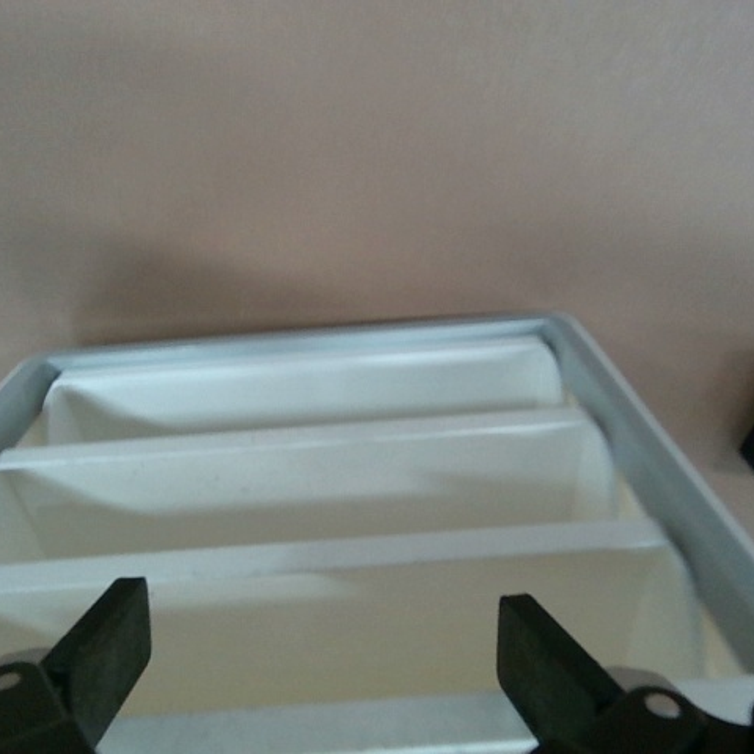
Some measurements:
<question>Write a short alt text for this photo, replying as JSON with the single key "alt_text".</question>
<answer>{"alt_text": "Black gripper fingers in front of a white, grey-framed unit with drawer-like sections"}</answer>
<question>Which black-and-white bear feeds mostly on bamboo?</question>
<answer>The giant panda</answer>
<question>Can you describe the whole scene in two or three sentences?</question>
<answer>A grey-framed unit holding a row of wide white, drawer-like sections fills the lower part of the view. Behind it is a plain beige-brown surface with soft shadows. Two black gripper fingers reach in from the bottom corners, and a small dark object is cut off at the right edge.</answer>
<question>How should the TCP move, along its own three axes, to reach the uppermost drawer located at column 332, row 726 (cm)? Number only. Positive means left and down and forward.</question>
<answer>-0.2, +1.8, -2.1</answer>
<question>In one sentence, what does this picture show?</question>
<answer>It shows a white unit with several drawer-like sections inside a grey frame, seen past two black gripper fingers.</answer>
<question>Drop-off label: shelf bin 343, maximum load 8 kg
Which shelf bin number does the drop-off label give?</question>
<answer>The label gives shelf bin 343.</answer>
